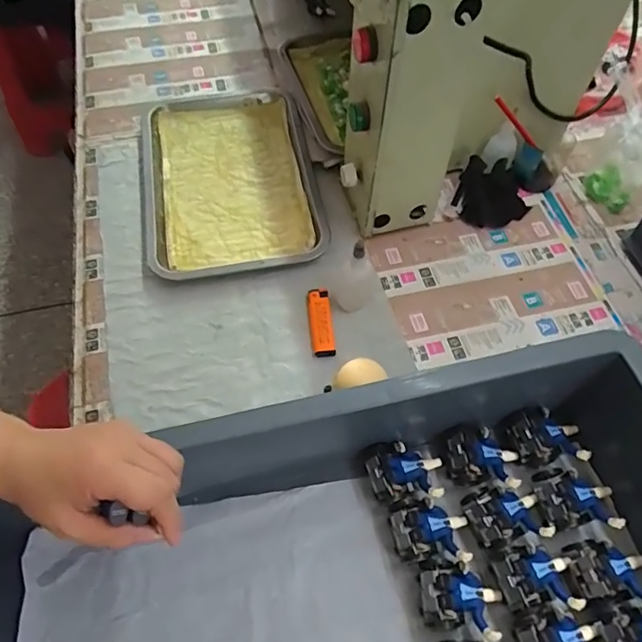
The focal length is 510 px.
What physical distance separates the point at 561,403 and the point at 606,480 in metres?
0.075

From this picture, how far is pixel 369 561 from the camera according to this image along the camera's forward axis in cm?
43.3

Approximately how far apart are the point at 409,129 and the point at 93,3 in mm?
723

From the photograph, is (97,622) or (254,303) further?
(254,303)

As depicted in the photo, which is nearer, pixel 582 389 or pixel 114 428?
pixel 114 428

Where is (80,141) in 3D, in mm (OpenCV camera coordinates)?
(-334, -249, 706)

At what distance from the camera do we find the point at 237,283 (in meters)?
0.585

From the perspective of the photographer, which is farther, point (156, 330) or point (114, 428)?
point (156, 330)

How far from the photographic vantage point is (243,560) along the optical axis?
17.08 inches

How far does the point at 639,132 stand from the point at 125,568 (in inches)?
28.47

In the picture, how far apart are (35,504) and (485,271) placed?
0.496 m

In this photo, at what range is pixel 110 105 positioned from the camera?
2.453 ft

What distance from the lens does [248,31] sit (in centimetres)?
80.5

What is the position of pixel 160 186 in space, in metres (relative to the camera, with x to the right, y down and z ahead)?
(-0.206, -0.173, 0.654)

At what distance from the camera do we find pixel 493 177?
645mm

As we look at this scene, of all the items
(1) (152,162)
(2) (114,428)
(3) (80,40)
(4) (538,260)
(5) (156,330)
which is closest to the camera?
(2) (114,428)

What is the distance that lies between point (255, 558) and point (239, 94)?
24.11 inches

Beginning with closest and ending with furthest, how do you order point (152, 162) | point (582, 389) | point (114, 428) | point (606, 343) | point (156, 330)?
1. point (114, 428)
2. point (606, 343)
3. point (582, 389)
4. point (156, 330)
5. point (152, 162)

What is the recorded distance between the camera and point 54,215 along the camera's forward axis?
1.565 m

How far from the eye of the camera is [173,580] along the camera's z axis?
425 mm

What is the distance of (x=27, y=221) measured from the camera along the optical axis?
1548mm

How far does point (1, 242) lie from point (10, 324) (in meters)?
0.294

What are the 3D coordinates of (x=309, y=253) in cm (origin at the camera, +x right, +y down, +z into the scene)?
(-1.3, -7.8, 58.6)
